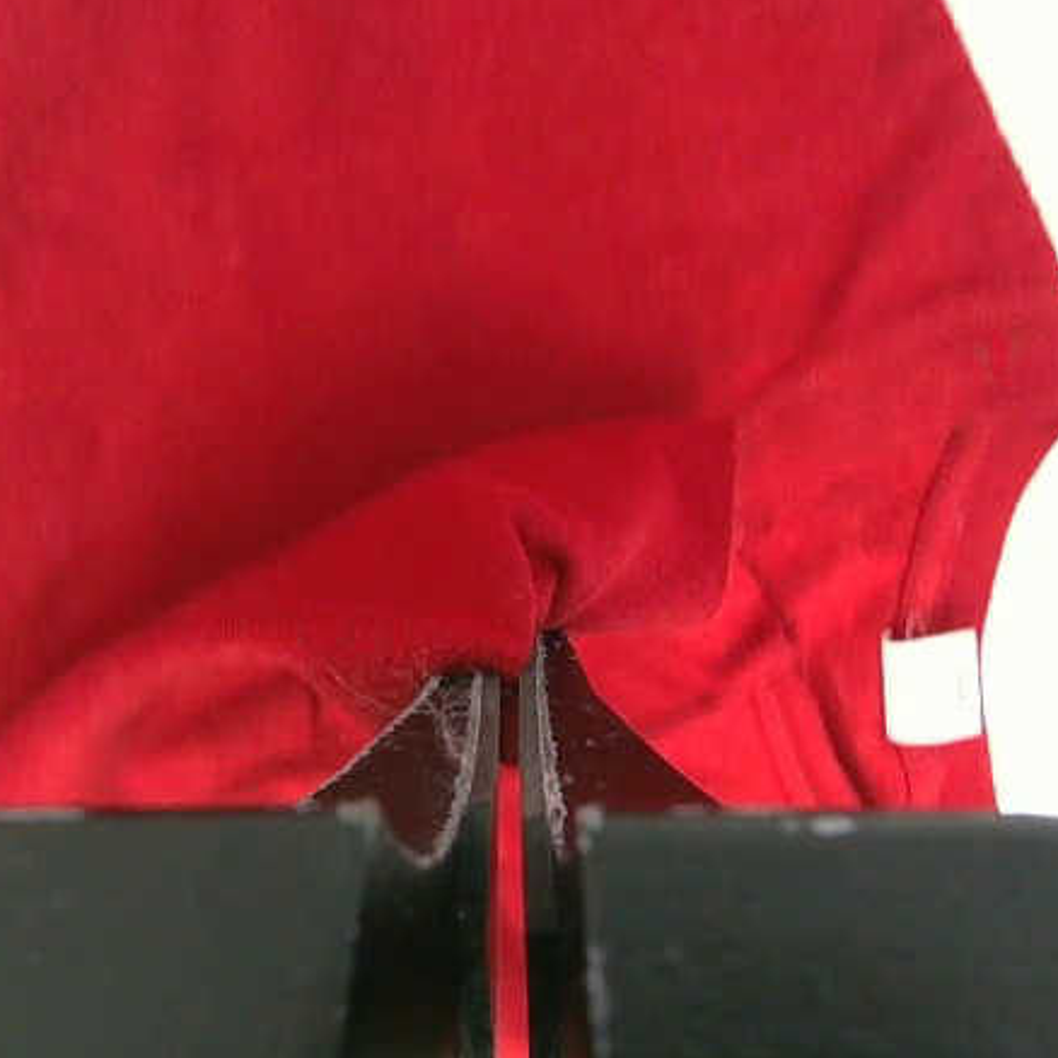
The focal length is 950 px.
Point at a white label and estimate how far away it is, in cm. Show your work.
Position in the image: (928, 672)
Endpoints: (886, 691), (980, 685)
Apparent span = sqrt((980 - 886)**2 + (691 - 685)**2) = 94 px
Real span ~ 2.2 cm
Depth = focal length * real span / apparent span = 950 * 2.2 / 94 = 22.2 cm
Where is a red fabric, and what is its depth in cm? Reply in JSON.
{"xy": [278, 320], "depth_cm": 17.6}
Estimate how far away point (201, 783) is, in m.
0.195
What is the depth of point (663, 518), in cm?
16.5
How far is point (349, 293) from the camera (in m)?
0.176
